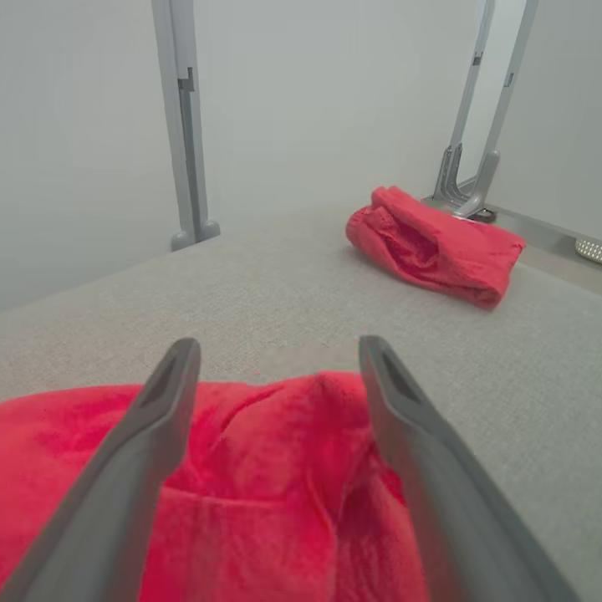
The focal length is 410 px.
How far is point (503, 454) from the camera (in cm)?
24.6
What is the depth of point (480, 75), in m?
1.18
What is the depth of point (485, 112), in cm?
129.3
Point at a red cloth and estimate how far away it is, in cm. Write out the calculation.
Position in the image: (448, 253)
Edges: (352, 215), (509, 275)
Span in pixels = √((509 - 352)² + (275 - 215)²) = 168 px
Real span ≈ 15.2 cm
Distance from the camera = focal length × real span / span in pixels = 410 × 15.2 / 168 = 37.1 cm
